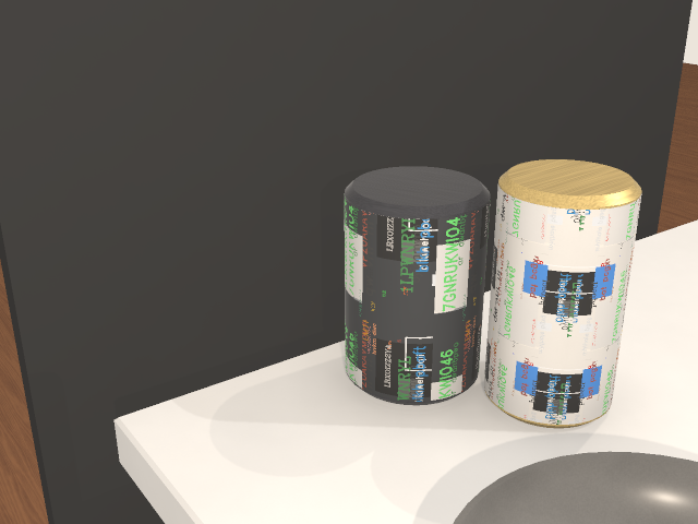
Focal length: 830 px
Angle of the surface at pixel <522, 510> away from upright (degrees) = 32
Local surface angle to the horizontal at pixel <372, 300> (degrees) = 90
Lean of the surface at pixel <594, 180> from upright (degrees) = 90
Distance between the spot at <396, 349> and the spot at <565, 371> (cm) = 8
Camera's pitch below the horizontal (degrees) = 23
